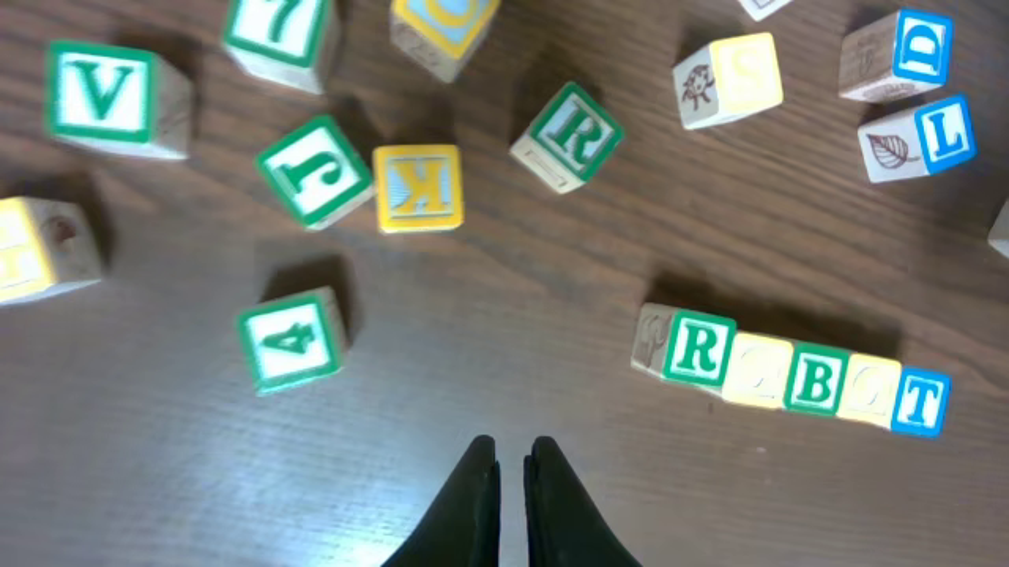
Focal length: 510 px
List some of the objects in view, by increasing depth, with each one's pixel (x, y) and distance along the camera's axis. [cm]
- wooden letter block: [103, 98]; 16.4 cm
- wooden letter block: [48, 249]; 16.6 cm
- wooden letter block: [290, 43]; 17.5 cm
- wooden letter block: [316, 172]; 18.0 cm
- wooden letter block: [298, 339]; 18.2 cm
- wooden letter block: [418, 186]; 18.7 cm
- wooden letter block: [568, 142]; 19.8 cm
- wooden letter block: [726, 81]; 21.0 cm
- wooden letter block: [699, 347]; 21.5 cm
- wooden letter block: [759, 366]; 22.1 cm
- wooden letter block: [650, 348]; 22.6 cm
- wooden letter block: [908, 52]; 22.7 cm
- wooden letter block: [815, 385]; 22.8 cm
- wooden letter block: [935, 137]; 23.3 cm
- wooden letter block: [869, 394]; 23.4 cm
- wooden letter block: [923, 396]; 24.0 cm

